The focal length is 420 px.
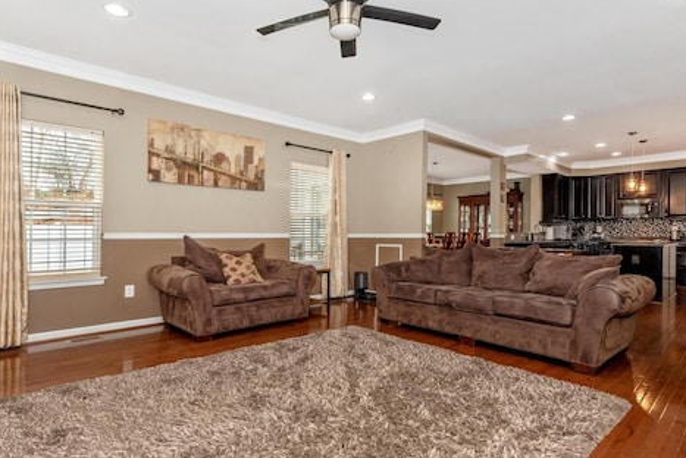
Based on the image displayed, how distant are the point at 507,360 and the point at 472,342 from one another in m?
0.48

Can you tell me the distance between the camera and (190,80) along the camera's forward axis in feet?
14.2

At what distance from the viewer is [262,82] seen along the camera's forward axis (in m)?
4.44

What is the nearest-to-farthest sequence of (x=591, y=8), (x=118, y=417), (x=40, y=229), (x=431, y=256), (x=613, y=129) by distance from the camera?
1. (x=118, y=417)
2. (x=591, y=8)
3. (x=40, y=229)
4. (x=431, y=256)
5. (x=613, y=129)

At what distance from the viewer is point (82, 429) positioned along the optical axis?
209 cm

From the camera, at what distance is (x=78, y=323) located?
398 cm

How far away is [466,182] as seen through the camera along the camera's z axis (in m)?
12.2

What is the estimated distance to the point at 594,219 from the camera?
372 inches

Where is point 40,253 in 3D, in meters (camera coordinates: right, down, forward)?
(-2.84, 0.23, 3.79)

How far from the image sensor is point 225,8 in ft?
9.60

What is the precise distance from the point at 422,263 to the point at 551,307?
5.17 ft

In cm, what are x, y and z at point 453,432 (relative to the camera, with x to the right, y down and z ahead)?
(56, 103, 216)

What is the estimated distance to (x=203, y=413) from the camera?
2.30 metres

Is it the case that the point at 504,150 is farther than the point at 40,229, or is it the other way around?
the point at 504,150

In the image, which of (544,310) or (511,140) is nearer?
(544,310)

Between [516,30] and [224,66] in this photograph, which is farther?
[224,66]

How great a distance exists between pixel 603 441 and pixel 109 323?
4200mm

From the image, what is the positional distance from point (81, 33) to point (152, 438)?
3.16m

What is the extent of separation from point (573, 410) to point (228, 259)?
3.44 metres

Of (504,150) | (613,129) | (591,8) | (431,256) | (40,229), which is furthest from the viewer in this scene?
(504,150)

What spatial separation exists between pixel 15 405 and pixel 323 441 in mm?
1816

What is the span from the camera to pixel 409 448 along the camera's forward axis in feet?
6.53

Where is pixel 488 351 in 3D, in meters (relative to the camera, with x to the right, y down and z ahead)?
(1.27, 1.07, 3.71)
